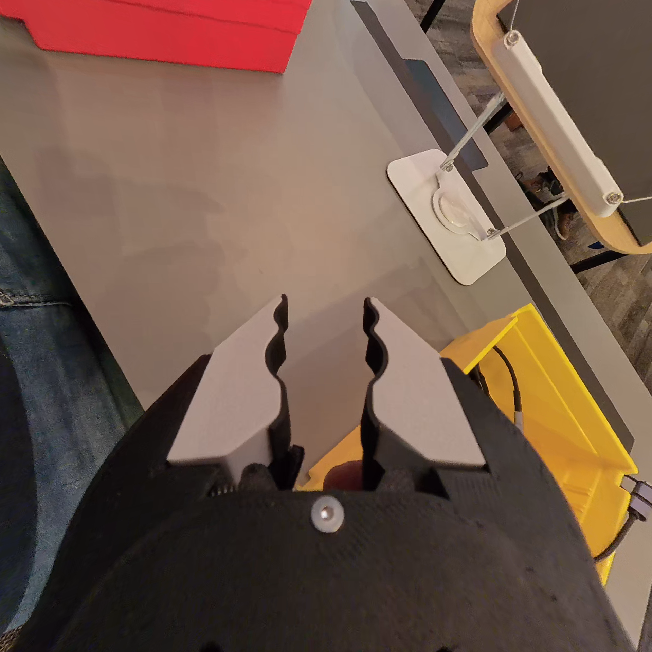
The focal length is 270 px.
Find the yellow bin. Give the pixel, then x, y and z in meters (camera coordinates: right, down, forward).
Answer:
(564,423), at (0.282, 0.116, 0.324)

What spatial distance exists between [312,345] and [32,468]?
9.55 inches

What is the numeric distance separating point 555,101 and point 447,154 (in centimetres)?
24.6

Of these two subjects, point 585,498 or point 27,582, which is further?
point 585,498

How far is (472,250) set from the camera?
44.8 centimetres

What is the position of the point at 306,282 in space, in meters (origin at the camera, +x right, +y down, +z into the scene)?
(-0.023, -0.050, 0.313)

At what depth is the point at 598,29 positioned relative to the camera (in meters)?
0.27

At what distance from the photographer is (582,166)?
0.28 metres

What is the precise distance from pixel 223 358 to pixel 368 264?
29.6cm

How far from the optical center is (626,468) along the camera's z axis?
29.5cm

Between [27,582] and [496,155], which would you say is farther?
[496,155]

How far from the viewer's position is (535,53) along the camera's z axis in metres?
0.28

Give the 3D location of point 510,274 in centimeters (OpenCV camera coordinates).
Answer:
(32.3, -8.9, 47.9)

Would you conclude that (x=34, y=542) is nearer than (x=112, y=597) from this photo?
No

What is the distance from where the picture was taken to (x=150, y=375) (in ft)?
0.75

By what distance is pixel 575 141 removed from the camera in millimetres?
272

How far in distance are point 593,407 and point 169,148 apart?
0.53m

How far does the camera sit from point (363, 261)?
35.5 cm

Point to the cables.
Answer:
(518, 399)
